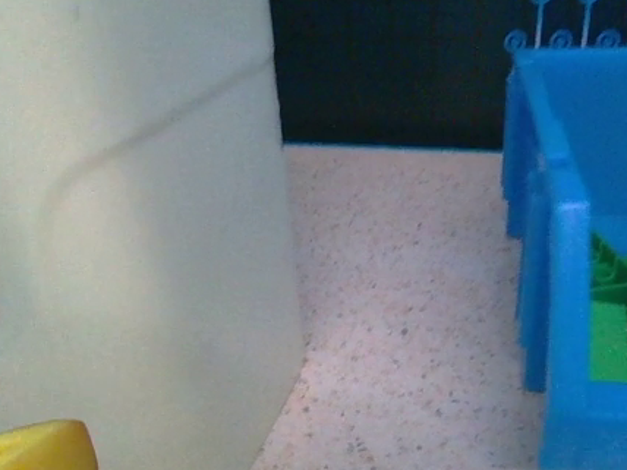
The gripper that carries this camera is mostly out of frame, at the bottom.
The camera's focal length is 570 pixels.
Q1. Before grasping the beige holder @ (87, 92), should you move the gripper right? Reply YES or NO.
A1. NO

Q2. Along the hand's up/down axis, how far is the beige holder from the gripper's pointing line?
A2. 1.8 in up

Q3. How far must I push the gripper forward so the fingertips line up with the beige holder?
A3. approx. 2.6 in

